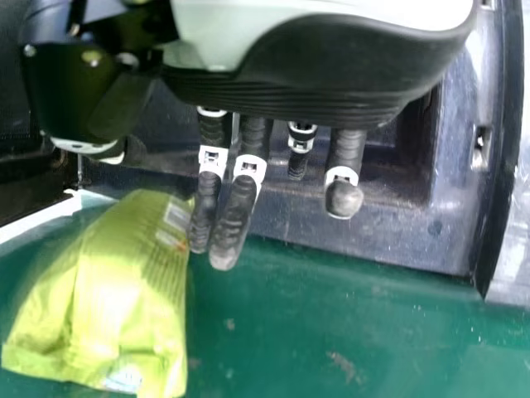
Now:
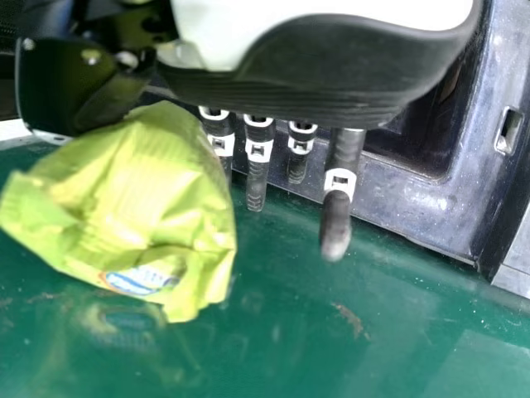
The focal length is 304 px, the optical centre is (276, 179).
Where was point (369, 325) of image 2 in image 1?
[362, 368]
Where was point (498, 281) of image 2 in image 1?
[492, 296]
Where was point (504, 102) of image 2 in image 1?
[472, 119]
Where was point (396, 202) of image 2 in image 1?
[385, 237]
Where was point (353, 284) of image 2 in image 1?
[348, 329]
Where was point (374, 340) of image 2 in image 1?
[367, 381]
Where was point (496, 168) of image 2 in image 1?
[475, 185]
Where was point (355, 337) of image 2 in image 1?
[347, 383]
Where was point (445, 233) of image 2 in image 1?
[436, 256]
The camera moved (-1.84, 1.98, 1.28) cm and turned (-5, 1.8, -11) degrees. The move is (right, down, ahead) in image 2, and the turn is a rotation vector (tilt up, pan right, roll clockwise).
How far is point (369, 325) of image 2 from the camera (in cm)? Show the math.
Match in image 1: (362, 368)
Lens distortion: too large to triangulate
Depth ≈ 10.9 cm
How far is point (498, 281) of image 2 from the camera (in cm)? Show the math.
Match in image 1: (492, 296)
Lens distortion: too large to triangulate
Depth ≈ 13.3 cm
